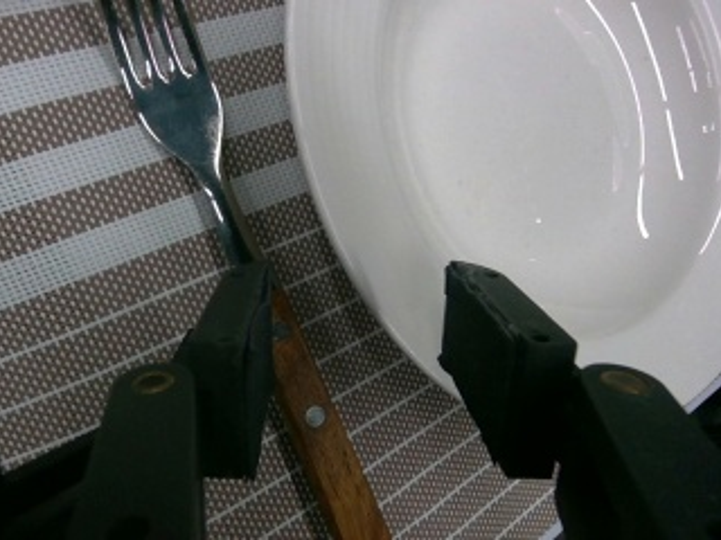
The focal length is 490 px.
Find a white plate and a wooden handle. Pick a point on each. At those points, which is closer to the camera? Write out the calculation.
White plate: pixel (546, 140), depth ≈ 18.1 cm
Wooden handle: pixel (314, 424), depth ≈ 13.9 cm
Compare the depths: 13.9 < 18.1
Closer to the camera: wooden handle
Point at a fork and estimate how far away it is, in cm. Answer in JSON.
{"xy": [174, 97], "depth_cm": 13.4}
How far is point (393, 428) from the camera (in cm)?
15.9
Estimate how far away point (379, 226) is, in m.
0.124
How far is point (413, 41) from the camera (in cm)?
15.6
